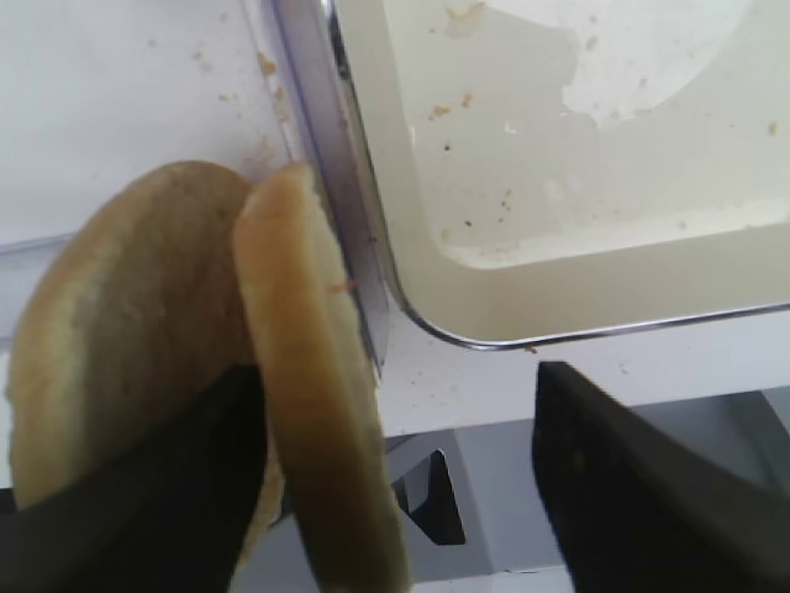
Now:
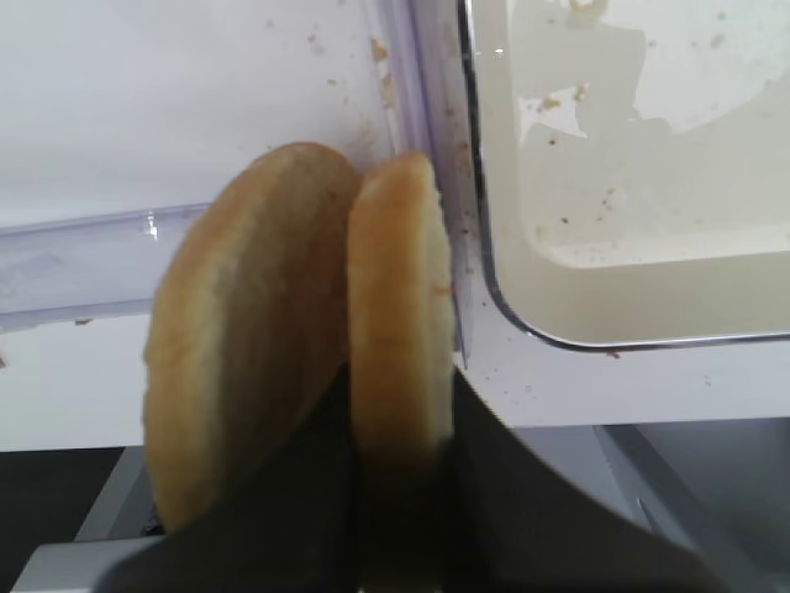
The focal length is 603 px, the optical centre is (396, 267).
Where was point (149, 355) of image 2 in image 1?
[12, 392]
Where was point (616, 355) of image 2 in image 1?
[533, 350]
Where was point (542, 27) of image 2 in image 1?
[423, 37]
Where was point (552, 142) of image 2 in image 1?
[447, 148]
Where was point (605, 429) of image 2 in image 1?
hidden
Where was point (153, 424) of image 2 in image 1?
[19, 463]
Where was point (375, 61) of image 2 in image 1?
[264, 75]
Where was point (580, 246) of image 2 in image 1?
[486, 247]
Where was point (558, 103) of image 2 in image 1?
[448, 110]
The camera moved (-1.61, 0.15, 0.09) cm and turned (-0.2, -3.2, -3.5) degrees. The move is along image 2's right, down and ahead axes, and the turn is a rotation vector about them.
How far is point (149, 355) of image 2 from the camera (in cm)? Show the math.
In image 1: (12, 392)
Lens distortion: small
Corrected for the turn = (12, 392) rotated by (0.2, 3.2, 3.5) degrees = (51, 364)
Parallax in x = 51 - 149 = -98 px
Pixels from centre = 51 - 396 = -345 px
Depth = (focal length * move right - pixels from centre * move ahead) / parallax = (603 * (-1.61) - (-345) * 0.09) / (-98) = (-970.83 - (-31.05)) / (-98) = -939.78 / (-98) = 9.6 cm
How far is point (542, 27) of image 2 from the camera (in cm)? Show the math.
In image 1: (423, 37)
Lens distortion: small
Corrected for the turn = (423, 37) rotated by (0.2, 3.2, 3.5) degrees = (471, 37)
Parallax in x = 471 - 542 = -71 px
Pixels from centre = 471 - 396 = 75 px
Depth = (focal length * move right - pixels from centre * move ahead) / parallax = (603 * (-1.61) - 75 * 0.09) / (-71) = (-970.83 - 6.75) / (-71) = -977.58 / (-71) = 13.8 cm
